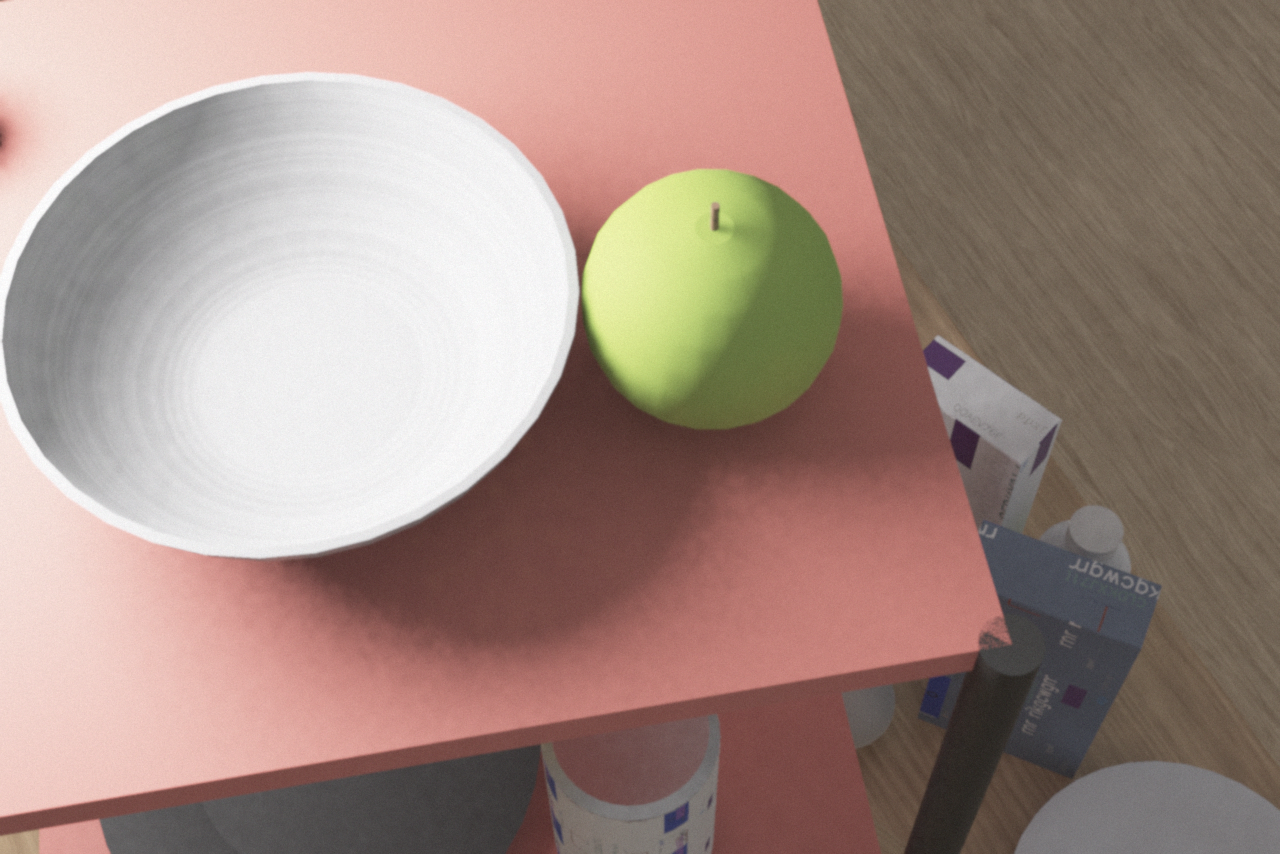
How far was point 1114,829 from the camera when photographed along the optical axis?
1.10m

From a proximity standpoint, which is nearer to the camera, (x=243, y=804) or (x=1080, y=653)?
(x=243, y=804)

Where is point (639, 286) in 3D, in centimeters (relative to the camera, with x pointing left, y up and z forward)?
(0.0, 3.8, 51.7)

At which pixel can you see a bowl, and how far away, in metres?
[285, 316], 0.583 metres

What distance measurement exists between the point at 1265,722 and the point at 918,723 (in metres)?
0.80

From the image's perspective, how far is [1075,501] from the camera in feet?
4.00

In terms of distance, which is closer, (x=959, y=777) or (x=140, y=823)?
(x=959, y=777)

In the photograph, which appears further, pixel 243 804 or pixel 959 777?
pixel 243 804

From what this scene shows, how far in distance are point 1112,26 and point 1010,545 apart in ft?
4.70

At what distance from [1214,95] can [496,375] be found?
1.83 metres

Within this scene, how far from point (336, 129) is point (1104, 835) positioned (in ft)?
2.33

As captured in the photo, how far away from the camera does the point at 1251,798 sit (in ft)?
3.59

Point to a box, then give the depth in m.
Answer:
(1078, 636), 0.977 m

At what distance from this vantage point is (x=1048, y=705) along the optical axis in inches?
41.59

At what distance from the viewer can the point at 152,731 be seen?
51.8 centimetres

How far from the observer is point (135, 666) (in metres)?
0.53

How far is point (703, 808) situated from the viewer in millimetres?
709

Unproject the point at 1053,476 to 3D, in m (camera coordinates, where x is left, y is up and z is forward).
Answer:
(-0.268, -0.032, 1.229)

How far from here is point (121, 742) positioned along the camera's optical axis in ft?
1.70
